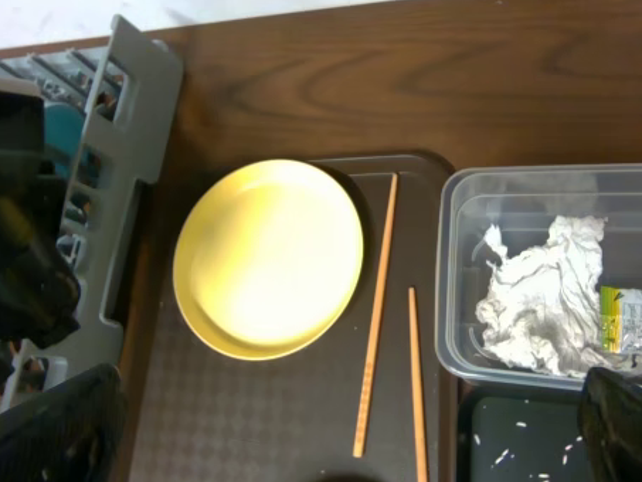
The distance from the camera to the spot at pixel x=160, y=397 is 430 mm.
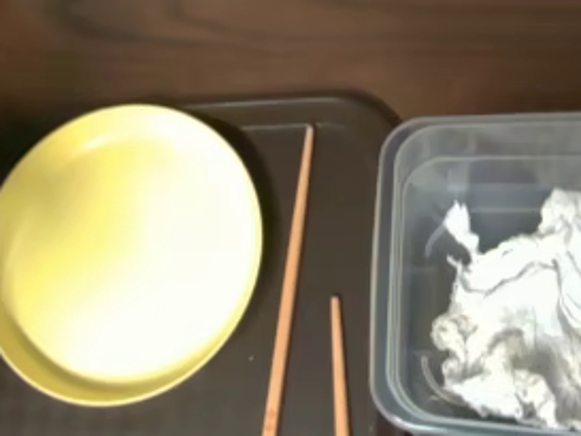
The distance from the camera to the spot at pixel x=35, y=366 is 406 mm.
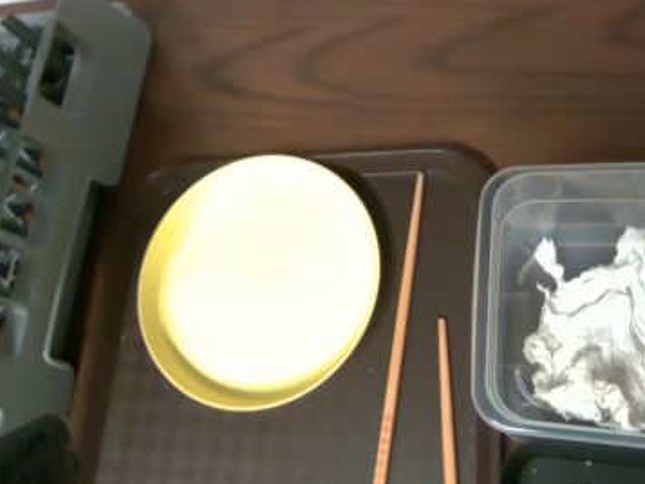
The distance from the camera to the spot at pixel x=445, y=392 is 365 mm.
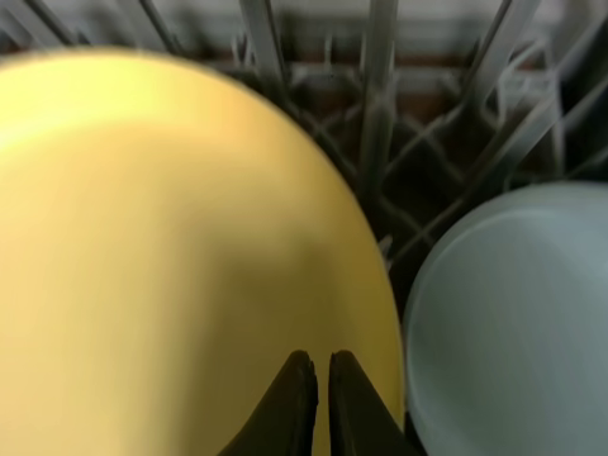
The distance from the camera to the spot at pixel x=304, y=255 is 116 mm.
